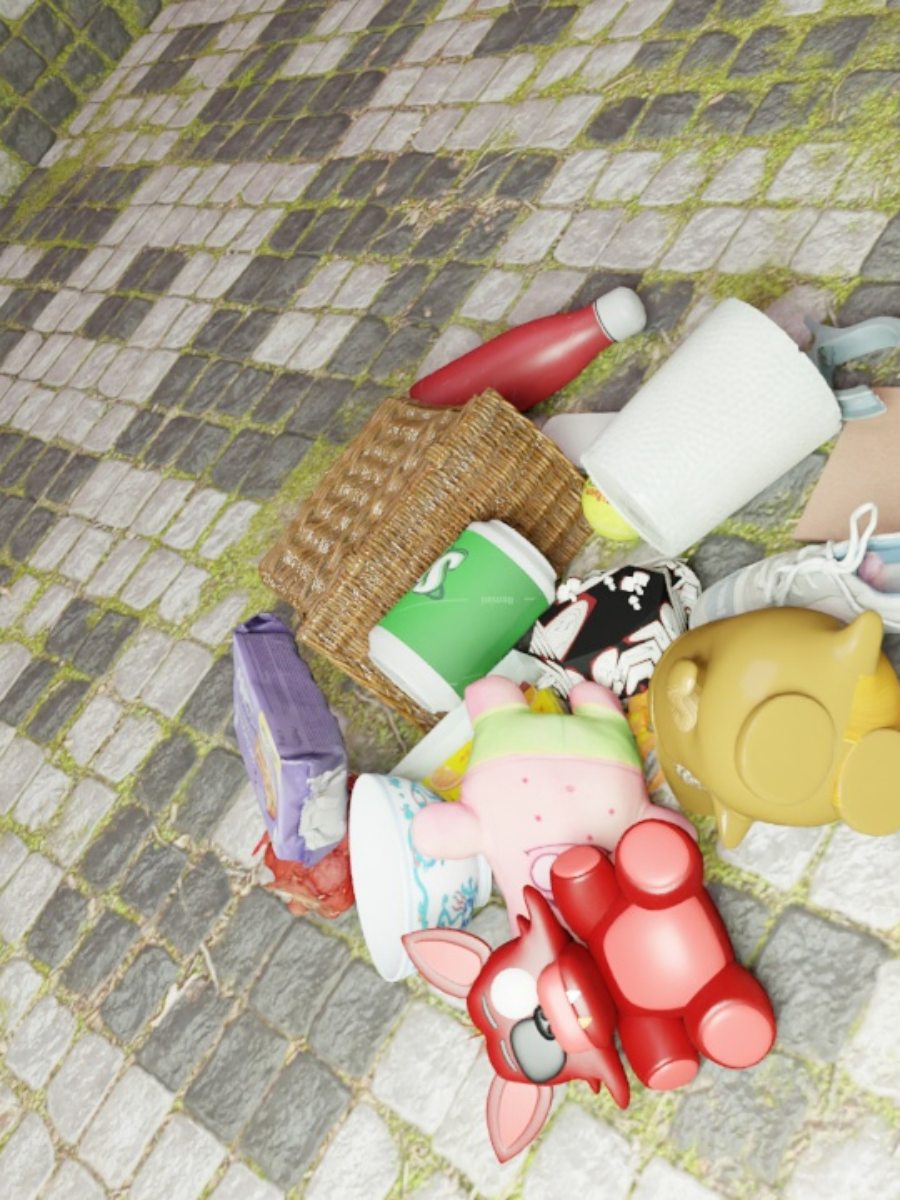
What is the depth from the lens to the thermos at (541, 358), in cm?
141.3
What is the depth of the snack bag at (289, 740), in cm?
115.3
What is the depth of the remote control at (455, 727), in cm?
118.6
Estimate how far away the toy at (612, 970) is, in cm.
93.0
